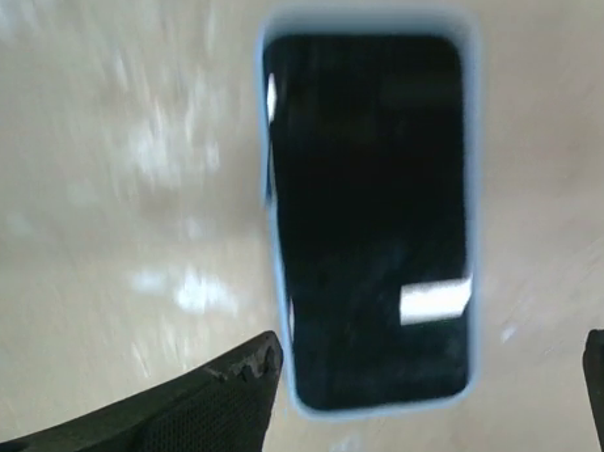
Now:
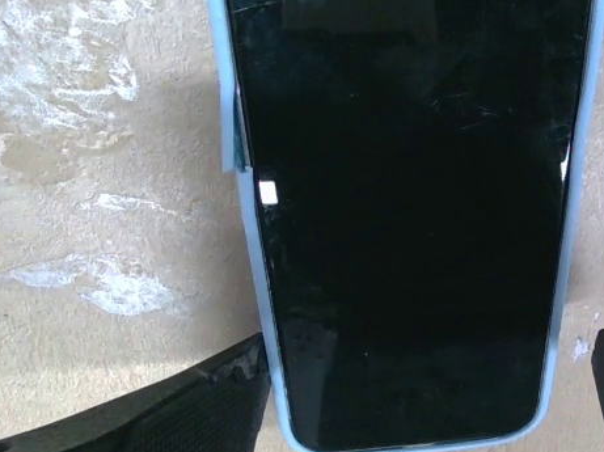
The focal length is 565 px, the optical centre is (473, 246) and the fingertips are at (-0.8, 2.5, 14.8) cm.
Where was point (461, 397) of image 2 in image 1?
[423, 360]
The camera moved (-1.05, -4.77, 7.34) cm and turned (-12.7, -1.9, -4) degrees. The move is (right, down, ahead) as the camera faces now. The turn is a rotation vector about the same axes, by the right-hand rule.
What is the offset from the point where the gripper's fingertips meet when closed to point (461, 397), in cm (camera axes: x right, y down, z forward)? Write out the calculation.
In image 1: (423, 360)
Lens distortion: small
Corrected for the turn = (423, 360) rotated by (12.7, 1.9, 4) degrees = (439, 230)
Disparity in y = 230 - 397 = -167 px
Pixels from centre = 230 - 246 = -16 px
Depth = (focal length * move down - pixels from centre * move ahead) / disparity = (565 * (-4.77) - (-16) * 7.34) / (-167) = (-2695.05 - (-117.44)) / (-167) = -2577.61 / (-167) = 15.4 cm
Right of the camera = (x - centre x) * depth / focal length = (461 - 473) * 15.4 / 565 = -0.3 cm
Down from the camera = (y - centre y) * depth / focal length = (397 - 246) * 15.4 / 565 = 4.1 cm
Offset = (right, down, depth) - fingertips = (-0.3, 4.1, 15.4) - (-0.8, 2.5, 14.8) = (0.5, 1.6, 0.6) cm
Would closing now pinch that exact spot? maybe
